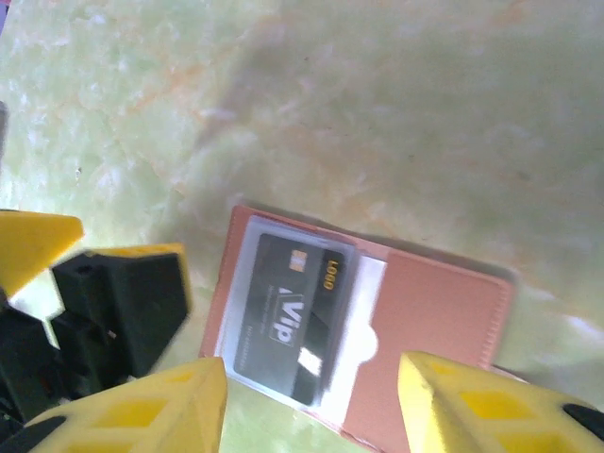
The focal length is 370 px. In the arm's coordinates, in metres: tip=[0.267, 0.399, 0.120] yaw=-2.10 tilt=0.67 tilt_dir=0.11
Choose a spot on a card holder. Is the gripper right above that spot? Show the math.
Card holder: at (434, 321)
Spot straight below the gripper: (400, 312)
Error right in the picture ~ 0.016 m
Error up in the picture ~ -0.004 m
Picture right, in the arm's axes = (cos(yaw), sin(yaw)) = (cos(-2.10), sin(-2.10)) = (-0.505, -0.863)
Picture up, in the arm's axes = (-sin(yaw), cos(yaw)) = (0.863, -0.505)
Move = error right * picture right + error up * picture up = 0.016 * (-0.505, -0.863) + (-0.004) * (0.863, -0.505) = (-0.012, -0.012) m
New position = tip + move = (0.267, 0.399) + (-0.012, -0.012) = (0.255, 0.387) m
Length of the move = sqrt((-0.012)**2 + (-0.012)**2) = 0.017 m
Lined up (within 0.02 m)? 0.017 < 0.02, so yes
